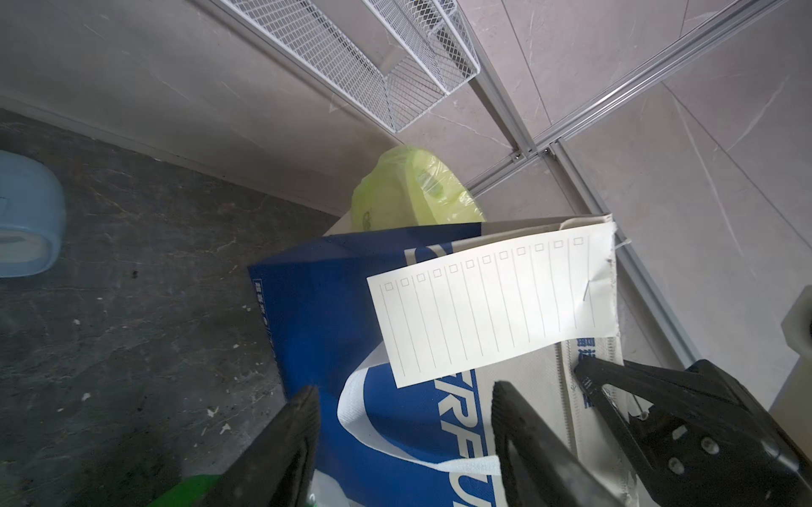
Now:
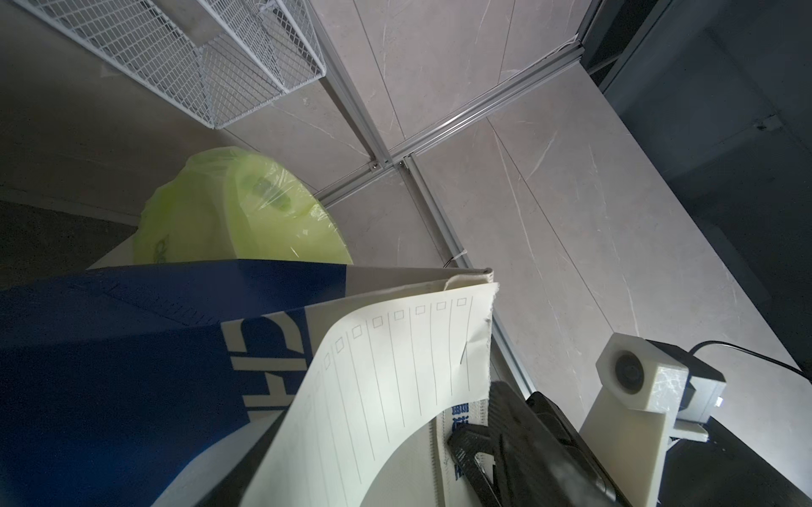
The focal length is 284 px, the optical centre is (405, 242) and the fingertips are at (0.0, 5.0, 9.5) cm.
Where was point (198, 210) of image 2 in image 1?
[390, 188]
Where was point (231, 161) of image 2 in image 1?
[409, 153]
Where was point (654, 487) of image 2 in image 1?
out of view
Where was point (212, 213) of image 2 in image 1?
[399, 189]
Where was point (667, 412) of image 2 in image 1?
out of view
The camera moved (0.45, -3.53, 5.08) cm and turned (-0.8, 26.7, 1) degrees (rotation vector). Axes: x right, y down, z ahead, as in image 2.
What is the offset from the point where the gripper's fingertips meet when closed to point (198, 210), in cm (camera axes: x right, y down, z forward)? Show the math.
Match in image 1: (390, 188)
Lens distortion: small
With the camera's turn undone = (390, 188) rotated by (0.8, -26.7, -1) degrees = (241, 177)
Disparity in x = 241 − 198 = 43 px
Pixels from centre = 241 − 405 = -164 px
Depth = (focal length × move right − pixels from centre × move ahead) / disparity = (284 × 0.45 − (-164) × 5.08) / 43 = (127.8 − (-833.12)) / 43 = 960.92 / 43 = 22.3 cm
Right of the camera = (x − centre x) × depth / focal length = (198 − 405) × 22.3 / 284 = -16.3 cm
Down from the camera = (y − centre y) × depth / focal length = (210 − 242) × 22.3 / 284 = -2.5 cm
Offset = (right, down, depth) − fingertips = (-16.3, -2.5, 22.3) − (0.0, 5.0, 9.5) = (-16.3, -7.5, 12.8) cm
Between the fingers? no
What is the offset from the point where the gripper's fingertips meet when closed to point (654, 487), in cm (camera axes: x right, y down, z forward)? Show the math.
Match in image 1: out of view, so can't triangulate
Depth by eye ≈ 14.8 cm
Right of the camera ≈ 13.0 cm
Down from the camera ≈ 12.0 cm
Offset = (right, down, depth) − fingertips = (13.0, 12.0, 14.8) − (0.0, 5.0, 9.5) = (13.0, 7.0, 5.3) cm
Between the fingers? no
